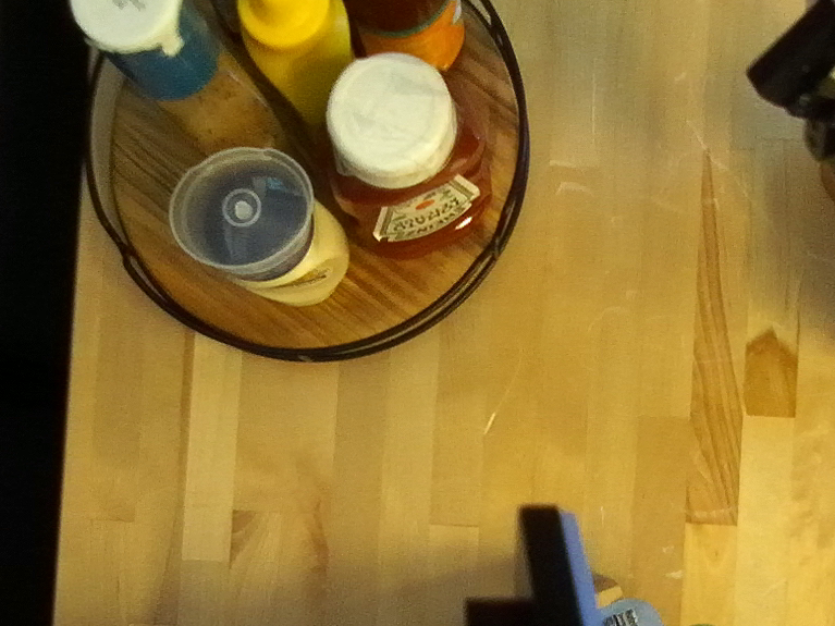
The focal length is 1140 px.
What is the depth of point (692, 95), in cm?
63.6
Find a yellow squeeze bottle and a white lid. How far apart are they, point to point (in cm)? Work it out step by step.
Yellow squeeze bottle: at (292, 14), depth ~ 48.2 cm
White lid: at (394, 108), depth ~ 46.9 cm
Difference across the image ~ 6.2 cm
Depth difference = 48.2 - 46.9 = 1.3 cm
Total distance = sqrt(difference across the image**2 + depth difference**2) = sqrt(6.2**2 + 1.3**2) = 6.3 cm
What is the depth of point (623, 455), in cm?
63.4
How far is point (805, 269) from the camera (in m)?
0.628
